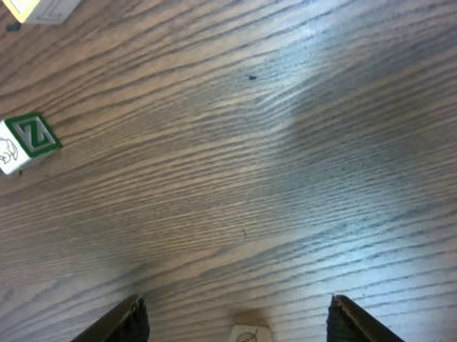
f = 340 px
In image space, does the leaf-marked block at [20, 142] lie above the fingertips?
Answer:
yes
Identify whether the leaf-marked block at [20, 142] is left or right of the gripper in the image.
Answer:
left
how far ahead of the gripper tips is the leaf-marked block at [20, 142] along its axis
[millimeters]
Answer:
approximately 144 mm
